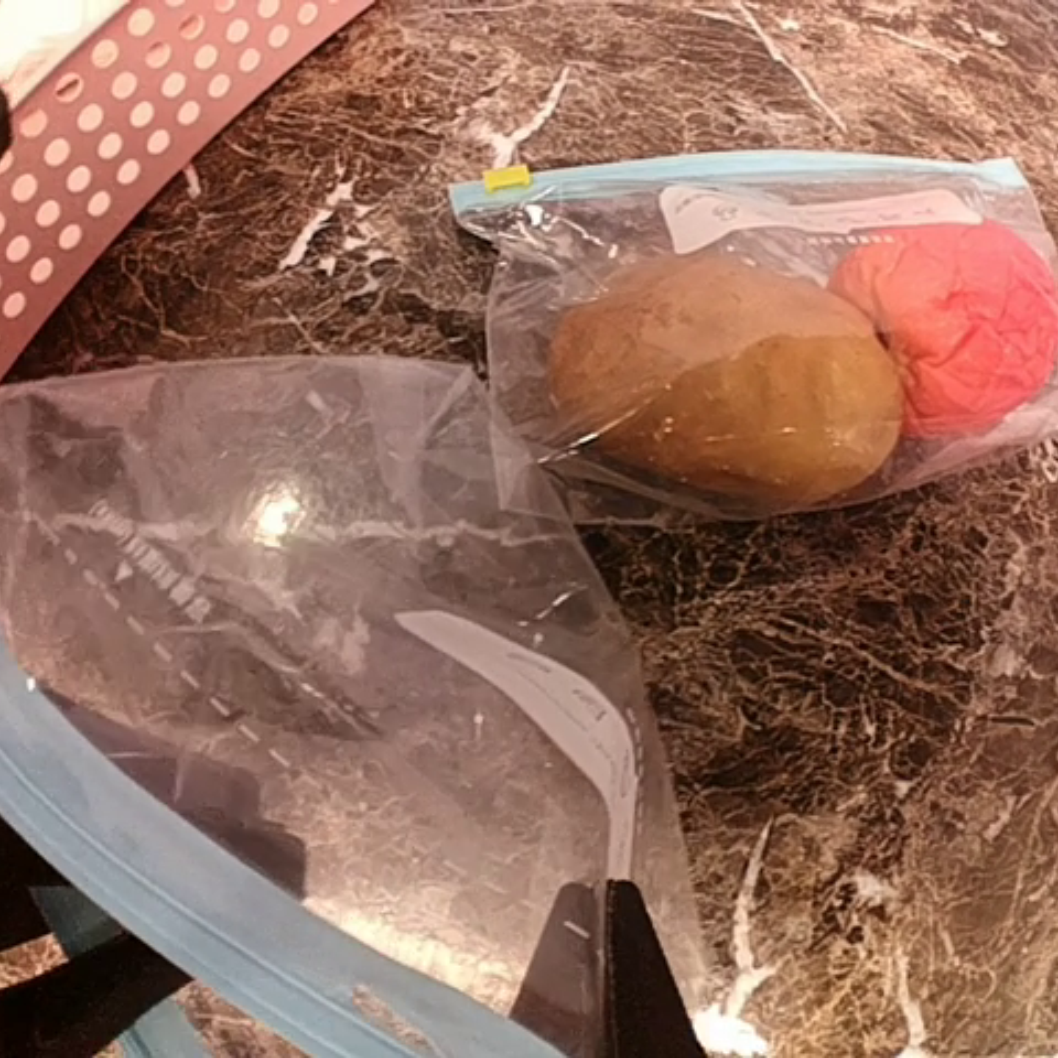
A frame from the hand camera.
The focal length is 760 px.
Say how far the bag @ [757, 331] is from the red ball @ [962, 298]. Roughly is fine.

About 0.06 m.

Width of the brown bun please. Roughly is fine.

About 0.05 m.

I need the length of the brown bun. Roughly is fine.

About 0.09 m.

